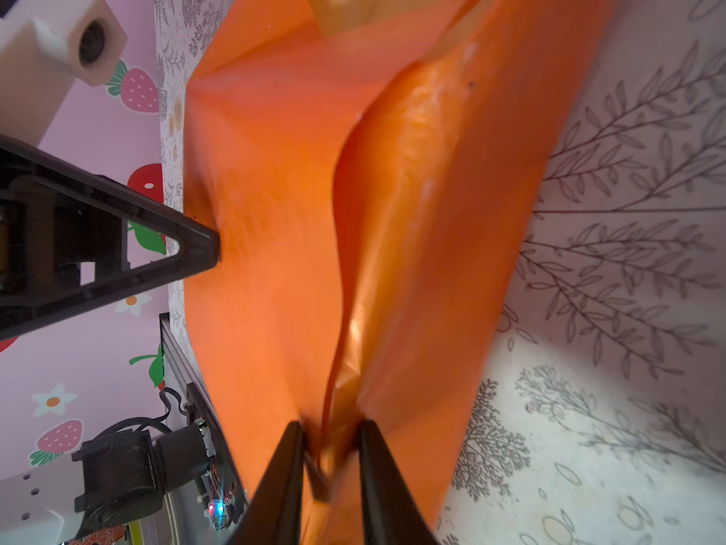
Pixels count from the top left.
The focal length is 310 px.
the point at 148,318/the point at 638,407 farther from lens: The point at 148,318
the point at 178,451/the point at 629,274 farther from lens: The point at 178,451
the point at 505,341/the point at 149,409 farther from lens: The point at 149,409
